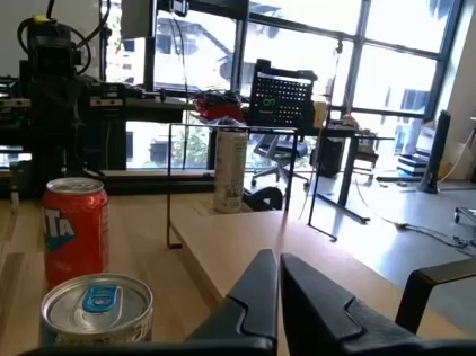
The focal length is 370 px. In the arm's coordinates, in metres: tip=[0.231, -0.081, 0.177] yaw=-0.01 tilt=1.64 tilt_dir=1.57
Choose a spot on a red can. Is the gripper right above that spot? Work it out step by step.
Red can: pixel (76, 202)
Where the gripper would land: below the picture
Offset right in the picture ~ -0.173 m
Offset up in the picture ~ 0.239 m
Picture right, in the arm's axes = (cos(yaw), sin(yaw)) = (cos(-0.01), sin(-0.01)) = (1.000, -0.010)
Picture up, in the arm's axes = (-sin(yaw), cos(yaw)) = (0.010, 1.000)
Move = offset right * picture right + offset up * picture up = -0.173 * (1.000, -0.010) + 0.239 * (0.010, 1.000) = (-0.171, 0.241) m
New position = tip + move = (0.231, -0.081) + (-0.171, 0.241) = (0.060, 0.160) m
Length of the move = sqrt((-0.171)**2 + 0.241**2) = 0.296 m
Lined up (within 0.02 m)? 0.296 >= 0.02, so no
